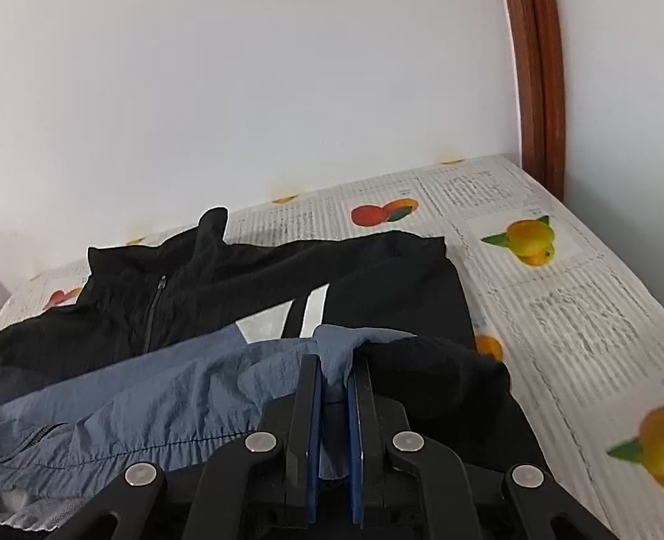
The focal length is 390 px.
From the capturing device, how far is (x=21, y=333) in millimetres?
377

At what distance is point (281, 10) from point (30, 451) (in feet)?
1.64

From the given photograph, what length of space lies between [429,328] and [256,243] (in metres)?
0.26

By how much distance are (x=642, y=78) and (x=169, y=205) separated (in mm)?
593

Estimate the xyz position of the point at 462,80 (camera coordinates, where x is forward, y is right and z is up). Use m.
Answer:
(0.429, 0.164, 0.240)

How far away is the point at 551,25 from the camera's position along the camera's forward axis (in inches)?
13.39

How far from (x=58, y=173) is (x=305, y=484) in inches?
22.08

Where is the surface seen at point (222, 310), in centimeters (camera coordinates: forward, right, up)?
(34.7, -10.1, -3.8)

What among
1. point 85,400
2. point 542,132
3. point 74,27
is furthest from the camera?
point 542,132

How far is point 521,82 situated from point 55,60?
612 millimetres

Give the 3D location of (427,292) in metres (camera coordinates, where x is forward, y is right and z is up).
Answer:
(0.305, 0.077, -0.018)

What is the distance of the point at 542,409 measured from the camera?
219 mm

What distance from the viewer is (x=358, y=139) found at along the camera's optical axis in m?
0.47

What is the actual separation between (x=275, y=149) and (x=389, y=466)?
44.2 cm

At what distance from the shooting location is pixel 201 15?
357 millimetres

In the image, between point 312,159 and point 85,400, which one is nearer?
point 85,400

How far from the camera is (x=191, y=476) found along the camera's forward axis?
0.230ft

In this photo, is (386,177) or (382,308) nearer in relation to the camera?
(382,308)

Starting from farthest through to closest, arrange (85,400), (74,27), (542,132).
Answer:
(542,132) > (74,27) > (85,400)

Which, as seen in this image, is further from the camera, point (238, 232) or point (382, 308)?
point (238, 232)

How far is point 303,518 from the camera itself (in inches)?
2.49

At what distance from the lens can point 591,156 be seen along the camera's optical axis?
40.0 centimetres

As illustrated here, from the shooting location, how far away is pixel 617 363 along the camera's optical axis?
0.22 metres
